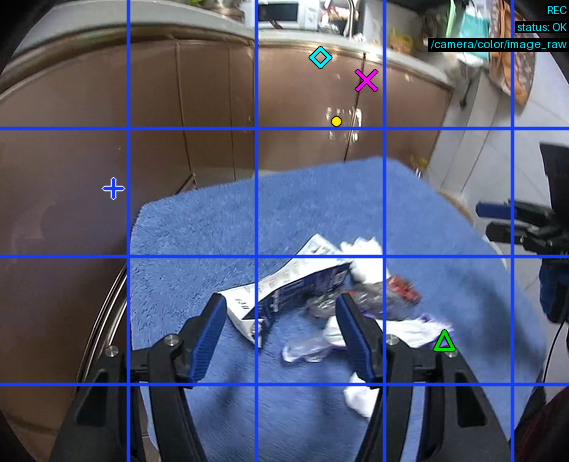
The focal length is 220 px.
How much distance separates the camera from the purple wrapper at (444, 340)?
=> about 0.157m
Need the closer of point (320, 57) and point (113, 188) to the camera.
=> point (113, 188)
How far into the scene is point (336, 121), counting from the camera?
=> about 0.833m
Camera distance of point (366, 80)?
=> about 0.672m
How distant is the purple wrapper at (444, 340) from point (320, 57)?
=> about 0.944m
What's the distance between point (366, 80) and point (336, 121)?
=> about 0.239m
